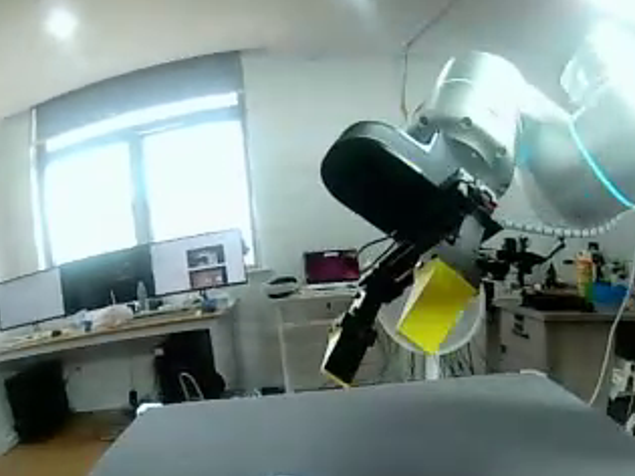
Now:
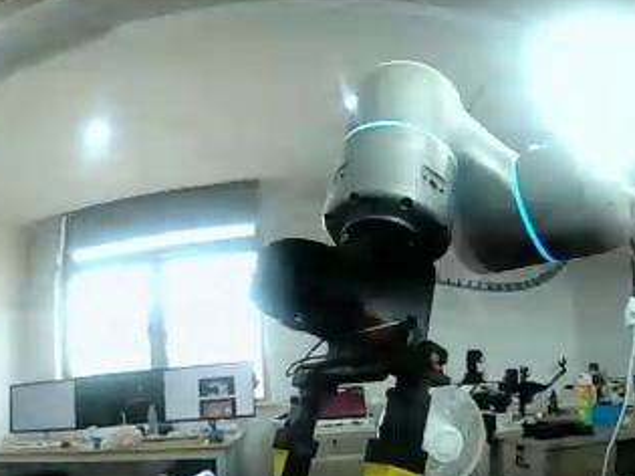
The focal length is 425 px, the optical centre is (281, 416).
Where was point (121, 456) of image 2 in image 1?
[114, 336]
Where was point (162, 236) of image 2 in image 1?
[138, 114]
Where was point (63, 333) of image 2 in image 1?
[43, 223]
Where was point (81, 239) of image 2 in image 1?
[53, 127]
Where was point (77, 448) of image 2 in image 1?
[68, 335]
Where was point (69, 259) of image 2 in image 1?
[42, 149]
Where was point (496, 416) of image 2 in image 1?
[495, 283]
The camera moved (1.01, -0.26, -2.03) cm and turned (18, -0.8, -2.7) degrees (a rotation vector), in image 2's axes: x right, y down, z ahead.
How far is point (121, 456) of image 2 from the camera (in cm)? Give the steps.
In image 1: (114, 336)
Lens distortion: too large to triangulate
Depth ≈ 213.8 cm
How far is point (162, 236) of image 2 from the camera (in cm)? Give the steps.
In image 1: (138, 114)
Lens distortion: too large to triangulate
Depth ≈ 288.8 cm
